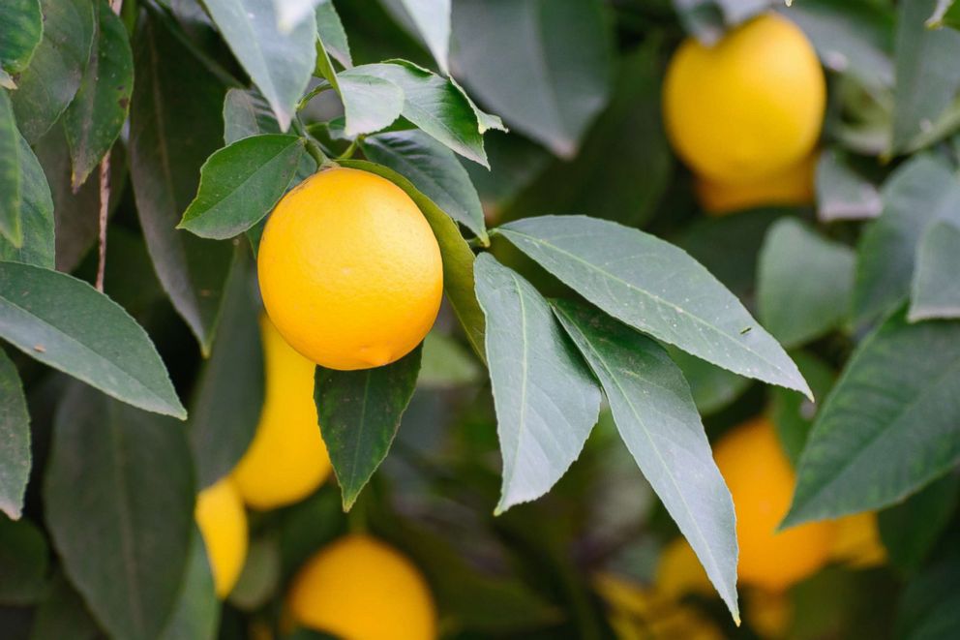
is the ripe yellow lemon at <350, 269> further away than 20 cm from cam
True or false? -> True
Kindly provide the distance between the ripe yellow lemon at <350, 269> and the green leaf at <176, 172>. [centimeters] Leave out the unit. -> 12.7
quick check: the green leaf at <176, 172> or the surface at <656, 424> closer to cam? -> surface at <656, 424>
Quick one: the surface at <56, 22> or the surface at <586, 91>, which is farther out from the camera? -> surface at <586, 91>
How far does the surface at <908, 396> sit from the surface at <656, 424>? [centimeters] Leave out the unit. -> 23.1
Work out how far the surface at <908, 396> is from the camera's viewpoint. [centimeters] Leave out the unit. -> 68.1
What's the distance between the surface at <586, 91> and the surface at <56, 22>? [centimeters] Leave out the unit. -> 33.5
